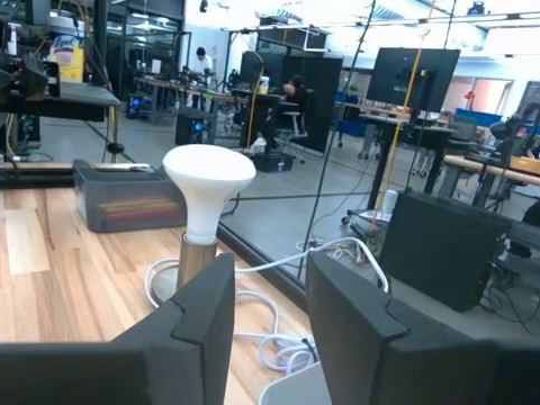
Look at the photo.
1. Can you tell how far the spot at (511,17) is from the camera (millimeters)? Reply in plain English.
Along the camera's viewing axis, the spot at (511,17) is 4632 millimeters out.
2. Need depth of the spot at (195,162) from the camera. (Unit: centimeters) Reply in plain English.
Measured from the camera, the spot at (195,162) is 34 centimeters away.
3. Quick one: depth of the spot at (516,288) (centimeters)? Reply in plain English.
The spot at (516,288) lies at roughly 269 centimeters from the camera.
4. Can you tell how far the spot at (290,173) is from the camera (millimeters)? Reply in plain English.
From the viewpoint of this photo, the spot at (290,173) is 5028 millimeters away.
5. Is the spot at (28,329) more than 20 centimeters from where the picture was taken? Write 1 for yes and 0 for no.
1
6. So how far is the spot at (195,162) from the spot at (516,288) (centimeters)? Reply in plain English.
The distance from the spot at (195,162) to the spot at (516,288) is 303 centimeters.
